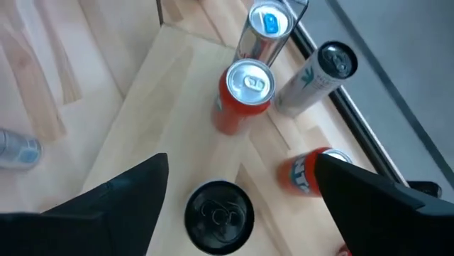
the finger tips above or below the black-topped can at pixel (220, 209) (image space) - Above.
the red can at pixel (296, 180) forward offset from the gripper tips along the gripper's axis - 17.6 cm.
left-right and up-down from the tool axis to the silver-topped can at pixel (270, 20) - 4.0 cm right / 7.6 cm up.
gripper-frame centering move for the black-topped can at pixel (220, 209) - 1.5 cm left / 6.7 cm down.
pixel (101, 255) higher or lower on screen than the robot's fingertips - Lower.
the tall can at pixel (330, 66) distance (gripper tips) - 23.2 cm.
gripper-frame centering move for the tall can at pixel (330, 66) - 11.9 cm right / 2.5 cm up.
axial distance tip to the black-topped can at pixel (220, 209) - 5.0 cm.
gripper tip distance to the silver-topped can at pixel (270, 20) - 20.8 cm.
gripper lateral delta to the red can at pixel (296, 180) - 8.7 cm right.
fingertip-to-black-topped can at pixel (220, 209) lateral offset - 1.5 cm left.
